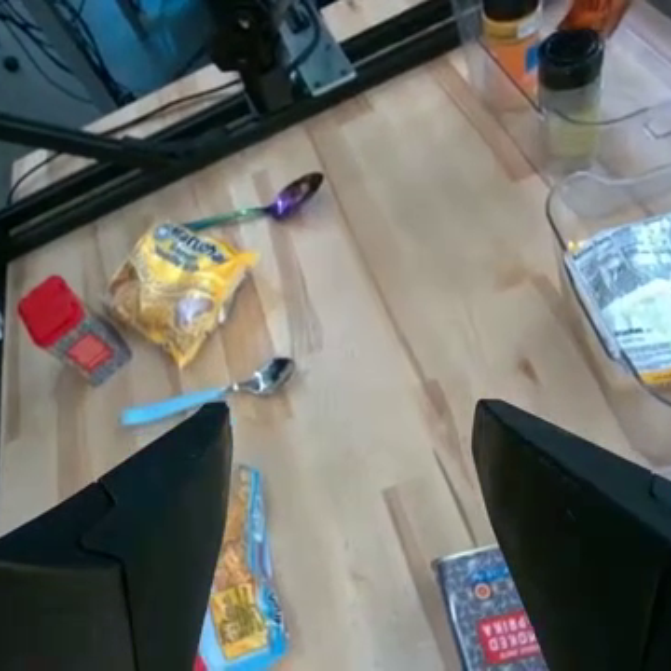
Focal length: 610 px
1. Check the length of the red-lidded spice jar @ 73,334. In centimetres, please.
around 9.7 cm
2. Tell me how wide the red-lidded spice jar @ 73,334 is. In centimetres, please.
around 4.4 cm
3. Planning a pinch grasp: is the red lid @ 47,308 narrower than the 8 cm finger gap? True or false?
true
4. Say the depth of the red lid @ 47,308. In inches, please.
around 19.8 in
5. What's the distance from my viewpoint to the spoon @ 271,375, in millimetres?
around 483 mm
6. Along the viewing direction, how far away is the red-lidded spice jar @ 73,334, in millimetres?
around 498 mm
